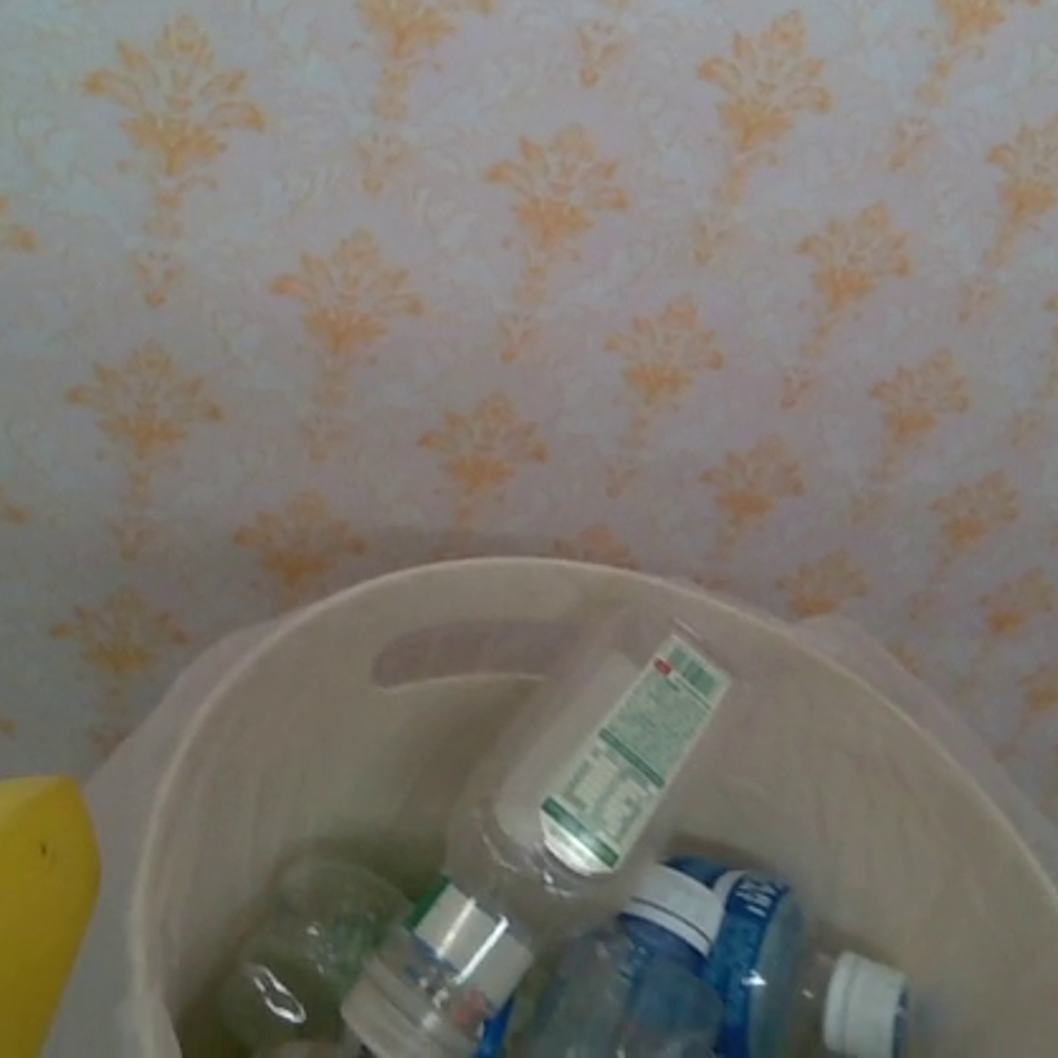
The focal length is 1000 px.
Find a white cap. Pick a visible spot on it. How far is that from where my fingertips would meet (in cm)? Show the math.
Where the fingertips would meet: at (585, 821), depth ≈ 9.4 cm
White cap: at (869, 1001), depth ≈ 32.5 cm
Forward = object depth - fingertip depth = 32.5 - 9.4 = 23.1 cm
Right of the fingertips ≈ 9.7 cm
Down from the fingertips ≈ 14.6 cm
Total distance = √(forward² + right² + down²) = √(23.1² + 9.7² + 14.6²) = 29.0 cm
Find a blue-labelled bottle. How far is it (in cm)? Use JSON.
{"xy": [796, 1001], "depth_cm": 33.4}
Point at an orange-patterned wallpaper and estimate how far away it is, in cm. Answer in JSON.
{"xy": [869, 229], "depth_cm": 44.1}
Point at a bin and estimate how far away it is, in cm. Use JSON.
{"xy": [335, 722], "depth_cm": 34.6}
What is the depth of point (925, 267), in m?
0.459
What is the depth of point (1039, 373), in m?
0.510
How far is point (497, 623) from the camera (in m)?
0.371
